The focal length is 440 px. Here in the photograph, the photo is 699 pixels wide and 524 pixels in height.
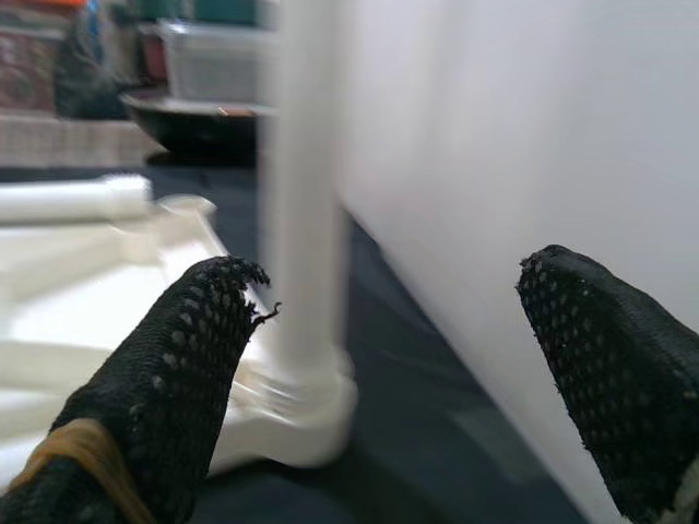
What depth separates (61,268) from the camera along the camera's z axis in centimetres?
38.4

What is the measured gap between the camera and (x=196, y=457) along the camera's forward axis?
6.8 cm

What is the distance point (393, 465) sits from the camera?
0.814 ft

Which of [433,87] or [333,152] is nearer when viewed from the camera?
[333,152]

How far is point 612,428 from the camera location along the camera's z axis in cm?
7.0

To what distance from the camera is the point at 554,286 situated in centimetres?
8.5

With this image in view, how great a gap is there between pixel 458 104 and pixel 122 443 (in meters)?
0.393

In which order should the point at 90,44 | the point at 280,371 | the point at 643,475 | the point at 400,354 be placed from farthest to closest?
the point at 90,44, the point at 400,354, the point at 280,371, the point at 643,475

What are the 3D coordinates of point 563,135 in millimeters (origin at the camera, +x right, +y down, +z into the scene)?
(136, -77, 279)

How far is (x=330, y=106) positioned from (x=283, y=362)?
12.4 cm

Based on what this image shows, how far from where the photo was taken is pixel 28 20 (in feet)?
3.420

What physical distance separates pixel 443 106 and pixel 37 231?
41.1 centimetres

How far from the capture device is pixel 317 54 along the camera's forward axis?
156 mm

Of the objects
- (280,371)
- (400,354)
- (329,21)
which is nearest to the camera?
(329,21)

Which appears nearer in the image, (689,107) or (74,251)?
(689,107)

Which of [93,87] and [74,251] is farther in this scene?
[93,87]

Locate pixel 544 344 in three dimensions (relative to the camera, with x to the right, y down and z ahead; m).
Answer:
(0.040, 0.018, 0.090)

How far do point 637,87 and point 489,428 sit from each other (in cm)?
21.4

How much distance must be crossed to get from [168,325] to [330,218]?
0.125 metres

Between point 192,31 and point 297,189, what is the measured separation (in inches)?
30.78

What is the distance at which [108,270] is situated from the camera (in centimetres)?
41.5

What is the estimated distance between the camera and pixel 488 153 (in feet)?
1.150

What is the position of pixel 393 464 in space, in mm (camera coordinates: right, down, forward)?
(26, 118, 249)
